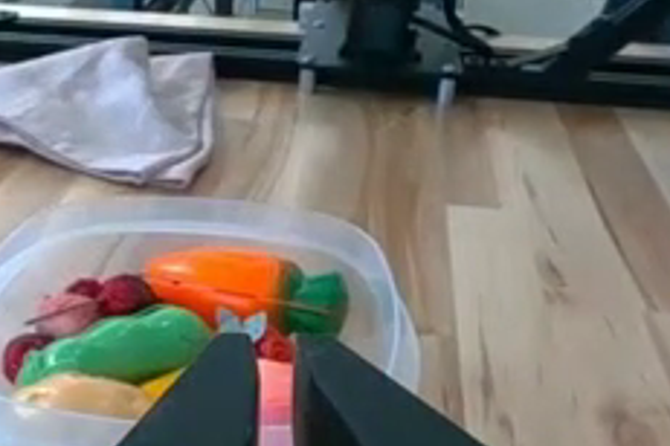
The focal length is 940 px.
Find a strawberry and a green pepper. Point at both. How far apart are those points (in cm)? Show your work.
Strawberry: at (27, 343), depth ≈ 38.0 cm
Green pepper: at (149, 343), depth ≈ 37.3 cm
Gap in the image plane ≈ 5.0 cm
Depth gap = 38.0 − 37.3 = 0.7 cm
Distance = √(gap in the image plane² + depth gap²) = √(5.0² + 0.7²) = 5.0 cm
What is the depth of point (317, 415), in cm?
8.9
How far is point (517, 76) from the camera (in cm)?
73.9
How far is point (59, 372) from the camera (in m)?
0.354
